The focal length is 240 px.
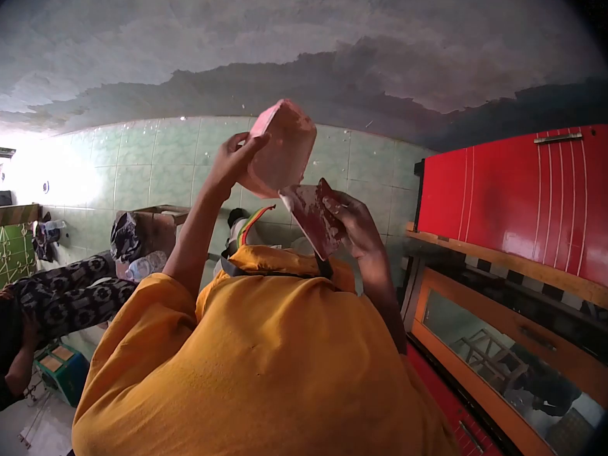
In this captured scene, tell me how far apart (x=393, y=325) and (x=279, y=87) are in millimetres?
951

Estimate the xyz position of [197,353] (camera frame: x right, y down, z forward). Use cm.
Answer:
(-9.1, 10.9, 17.1)

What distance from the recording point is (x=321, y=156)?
131.5 centimetres

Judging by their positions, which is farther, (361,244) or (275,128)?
(275,128)

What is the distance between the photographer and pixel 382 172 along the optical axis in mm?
1334

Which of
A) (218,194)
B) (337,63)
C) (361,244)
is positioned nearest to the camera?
(218,194)

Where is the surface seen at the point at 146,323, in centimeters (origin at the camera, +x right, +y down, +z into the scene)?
(-19.1, 11.6, 22.8)

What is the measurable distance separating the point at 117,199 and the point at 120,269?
0.719 m

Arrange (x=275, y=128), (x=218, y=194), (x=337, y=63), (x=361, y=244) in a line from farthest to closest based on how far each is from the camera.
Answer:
1. (x=337, y=63)
2. (x=275, y=128)
3. (x=361, y=244)
4. (x=218, y=194)

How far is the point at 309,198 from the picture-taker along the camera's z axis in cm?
39.4

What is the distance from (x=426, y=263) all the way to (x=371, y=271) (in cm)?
107.8

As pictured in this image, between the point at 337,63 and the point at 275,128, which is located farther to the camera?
the point at 337,63

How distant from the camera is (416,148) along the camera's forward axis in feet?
4.438

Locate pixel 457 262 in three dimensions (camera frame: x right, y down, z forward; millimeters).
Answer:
(1006, 210, 1312)

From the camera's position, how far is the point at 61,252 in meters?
1.124

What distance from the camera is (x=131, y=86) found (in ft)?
2.321

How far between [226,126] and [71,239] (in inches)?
56.35

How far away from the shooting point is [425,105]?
2.734 ft

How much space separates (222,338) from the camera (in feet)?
0.636

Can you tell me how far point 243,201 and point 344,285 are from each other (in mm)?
938

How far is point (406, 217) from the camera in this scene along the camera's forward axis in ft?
4.523

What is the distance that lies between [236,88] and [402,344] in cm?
108.4
